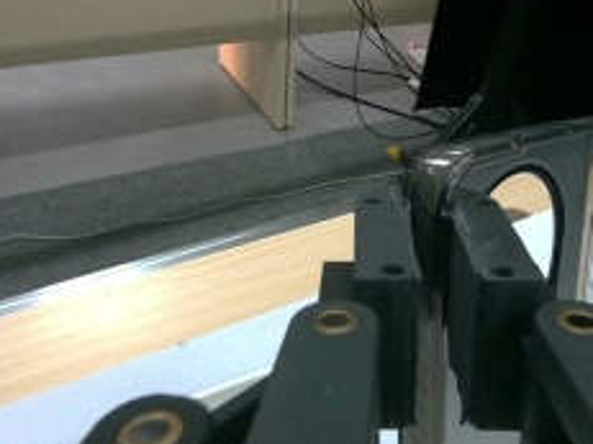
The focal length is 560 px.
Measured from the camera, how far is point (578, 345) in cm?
6.2

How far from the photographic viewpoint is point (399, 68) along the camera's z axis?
7.414ft

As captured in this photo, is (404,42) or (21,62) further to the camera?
(404,42)

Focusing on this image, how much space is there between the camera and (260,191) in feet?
5.400

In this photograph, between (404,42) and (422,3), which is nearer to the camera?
(422,3)

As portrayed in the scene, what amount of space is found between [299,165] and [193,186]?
1.060ft

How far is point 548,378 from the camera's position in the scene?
2.48 inches

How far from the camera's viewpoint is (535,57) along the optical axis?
4.594 feet

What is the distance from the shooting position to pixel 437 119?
1879 mm

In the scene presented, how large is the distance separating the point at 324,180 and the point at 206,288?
4.053ft

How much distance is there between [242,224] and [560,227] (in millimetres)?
1418

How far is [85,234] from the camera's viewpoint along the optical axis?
4.873 ft

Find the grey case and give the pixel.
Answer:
[591,206]

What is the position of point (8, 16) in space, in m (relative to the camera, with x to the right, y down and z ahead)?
(-0.666, -0.483, 1.385)

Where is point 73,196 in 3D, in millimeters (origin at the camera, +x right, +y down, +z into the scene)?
(-594, -72, 1602)

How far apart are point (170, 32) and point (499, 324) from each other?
1.619 metres

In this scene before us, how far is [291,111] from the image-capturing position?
1876 mm

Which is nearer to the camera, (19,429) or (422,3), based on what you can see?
(19,429)
